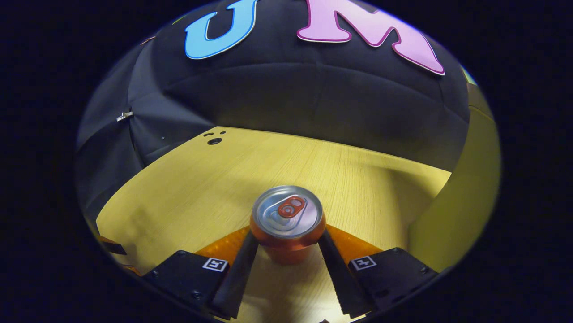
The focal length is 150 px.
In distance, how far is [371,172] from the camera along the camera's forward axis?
1.030 feet

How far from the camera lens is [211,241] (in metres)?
0.173

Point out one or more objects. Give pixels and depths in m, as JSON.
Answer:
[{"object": "wooden desktop", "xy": [188, 188], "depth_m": 0.268}, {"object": "orange pop can", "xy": [287, 216], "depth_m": 0.100}]

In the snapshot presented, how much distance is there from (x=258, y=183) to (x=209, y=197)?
106 mm

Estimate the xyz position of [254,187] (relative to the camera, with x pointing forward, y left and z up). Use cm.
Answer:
(28.2, 6.3, -4.8)

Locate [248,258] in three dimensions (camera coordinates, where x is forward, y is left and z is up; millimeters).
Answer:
(85, 28, -78)

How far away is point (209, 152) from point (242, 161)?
140mm

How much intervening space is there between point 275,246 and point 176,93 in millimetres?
690

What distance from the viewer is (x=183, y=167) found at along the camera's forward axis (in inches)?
13.27

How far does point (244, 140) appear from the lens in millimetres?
465

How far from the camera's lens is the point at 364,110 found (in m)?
0.300

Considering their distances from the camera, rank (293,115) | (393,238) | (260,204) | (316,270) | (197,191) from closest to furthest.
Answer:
(260,204)
(316,270)
(393,238)
(197,191)
(293,115)

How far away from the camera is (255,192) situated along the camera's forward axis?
26.9 cm

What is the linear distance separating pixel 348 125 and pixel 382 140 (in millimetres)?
119

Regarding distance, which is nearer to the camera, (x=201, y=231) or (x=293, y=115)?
(x=201, y=231)

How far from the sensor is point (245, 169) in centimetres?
33.0

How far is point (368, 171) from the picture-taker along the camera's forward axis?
31.7 centimetres

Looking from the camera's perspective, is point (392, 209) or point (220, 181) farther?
point (220, 181)
